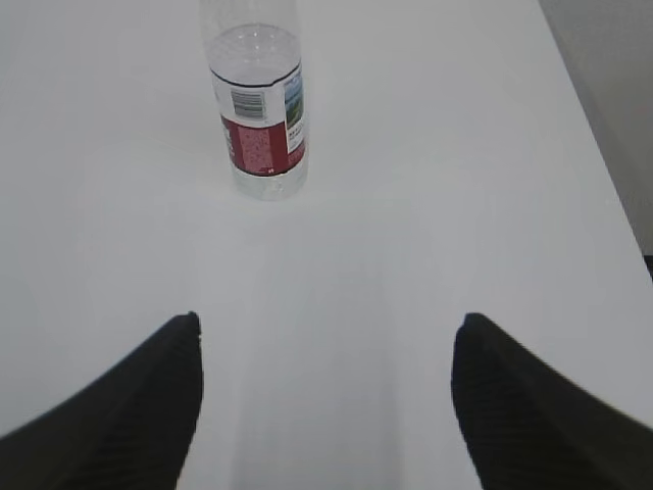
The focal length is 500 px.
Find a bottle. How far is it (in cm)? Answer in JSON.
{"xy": [252, 51], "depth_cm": 29.9}
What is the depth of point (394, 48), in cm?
51.5
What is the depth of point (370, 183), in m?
0.416
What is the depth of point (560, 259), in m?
0.380
